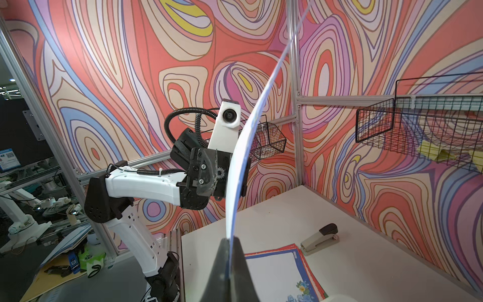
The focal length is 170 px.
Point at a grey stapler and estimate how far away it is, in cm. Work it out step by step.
Position in the image: (324, 238)
Edges: (301, 249), (337, 230)
Apparent span = sqrt((337 - 301)^2 + (249 - 230)^2) = 41 px
True span ≈ 15.2 cm
Distance from the camera = focal length * true span / apparent span = 170 * 15.2 / 41 = 63.0 cm
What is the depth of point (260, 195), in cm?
98.2
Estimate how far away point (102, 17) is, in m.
0.570
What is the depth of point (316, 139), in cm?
85.6
